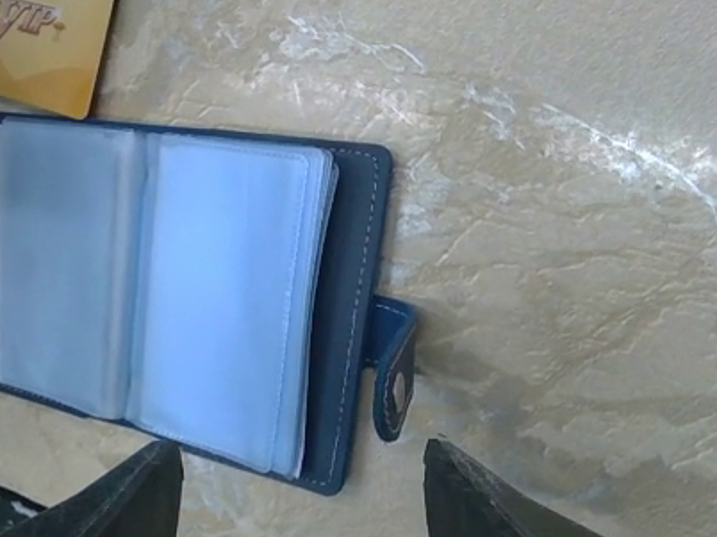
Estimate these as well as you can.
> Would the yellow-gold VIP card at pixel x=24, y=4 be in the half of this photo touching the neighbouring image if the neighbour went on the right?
No.
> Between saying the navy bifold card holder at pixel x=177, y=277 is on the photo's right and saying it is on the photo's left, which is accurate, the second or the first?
The second.
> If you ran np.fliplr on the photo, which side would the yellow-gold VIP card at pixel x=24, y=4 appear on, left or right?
Right.
